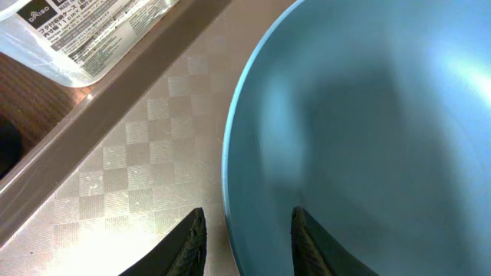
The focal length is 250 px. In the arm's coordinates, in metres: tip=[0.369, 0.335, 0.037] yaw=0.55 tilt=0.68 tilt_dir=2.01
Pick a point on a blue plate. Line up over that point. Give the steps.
Blue plate: pixel (357, 140)
Going straight down, the gripper lands at: (241, 226)
Error right in the image ≈ 0.071 m
Error up in the image ≈ 0.045 m
Image right, in the arm's axes = (cos(yaw), sin(yaw)) = (cos(0.55), sin(0.55)) = (0.853, 0.523)
Image up, in the arm's axes = (-sin(yaw), cos(yaw)) = (-0.523, 0.853)
Move = error right * image right + error up * image up = 0.071 * (0.853, 0.523) + 0.045 * (-0.523, 0.853) = (0.037, 0.076) m
Target = tip + move = (0.369, 0.335) + (0.037, 0.076) = (0.406, 0.411) m
Length of the move = sqrt(0.037^2 + 0.076^2) = 0.085 m
Lined up before moving (within 0.02 m)? 0.085 >= 0.02, so no
